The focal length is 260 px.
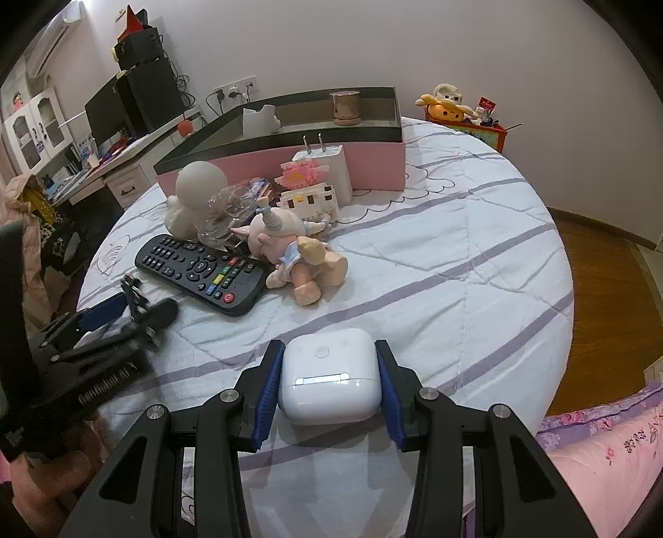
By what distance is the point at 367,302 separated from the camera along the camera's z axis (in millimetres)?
142

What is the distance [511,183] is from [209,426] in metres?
0.30

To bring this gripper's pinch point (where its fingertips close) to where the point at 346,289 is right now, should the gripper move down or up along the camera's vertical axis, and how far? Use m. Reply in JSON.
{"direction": "up", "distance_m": 0.033}

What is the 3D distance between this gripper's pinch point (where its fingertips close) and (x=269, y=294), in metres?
0.06

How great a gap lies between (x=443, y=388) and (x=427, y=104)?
1039 mm

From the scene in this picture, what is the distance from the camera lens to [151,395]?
0.12 m

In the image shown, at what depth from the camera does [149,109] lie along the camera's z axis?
29.00 inches

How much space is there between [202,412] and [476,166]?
1.003ft

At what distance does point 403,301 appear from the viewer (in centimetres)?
13.9

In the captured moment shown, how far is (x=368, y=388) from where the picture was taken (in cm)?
8.7

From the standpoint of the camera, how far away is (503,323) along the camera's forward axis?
118 mm

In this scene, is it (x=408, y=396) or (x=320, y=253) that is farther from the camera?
(x=320, y=253)

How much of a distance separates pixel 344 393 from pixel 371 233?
120mm

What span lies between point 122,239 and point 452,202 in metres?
0.37

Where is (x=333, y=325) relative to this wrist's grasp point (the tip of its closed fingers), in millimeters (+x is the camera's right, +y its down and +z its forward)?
(2, -14, 7)

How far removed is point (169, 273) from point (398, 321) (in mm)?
167

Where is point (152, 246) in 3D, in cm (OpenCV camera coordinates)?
(-16.5, -3.5, 20.0)

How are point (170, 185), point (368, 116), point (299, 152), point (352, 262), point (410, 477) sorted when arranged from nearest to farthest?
point (410, 477) < point (352, 262) < point (299, 152) < point (170, 185) < point (368, 116)

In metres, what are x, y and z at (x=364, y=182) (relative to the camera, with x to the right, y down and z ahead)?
(0.033, -0.088, 0.209)

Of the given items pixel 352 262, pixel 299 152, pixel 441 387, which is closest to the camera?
pixel 441 387

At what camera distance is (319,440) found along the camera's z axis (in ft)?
0.32

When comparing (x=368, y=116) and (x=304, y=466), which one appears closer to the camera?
(x=304, y=466)

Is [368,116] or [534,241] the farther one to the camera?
[368,116]

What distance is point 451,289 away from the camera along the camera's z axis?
0.14 m

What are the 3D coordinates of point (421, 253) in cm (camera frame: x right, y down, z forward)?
(6.2, -2.0, 15.9)

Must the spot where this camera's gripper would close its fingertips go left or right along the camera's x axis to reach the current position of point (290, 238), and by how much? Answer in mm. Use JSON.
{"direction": "left", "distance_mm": 24}

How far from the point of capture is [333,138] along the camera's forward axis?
0.601 ft
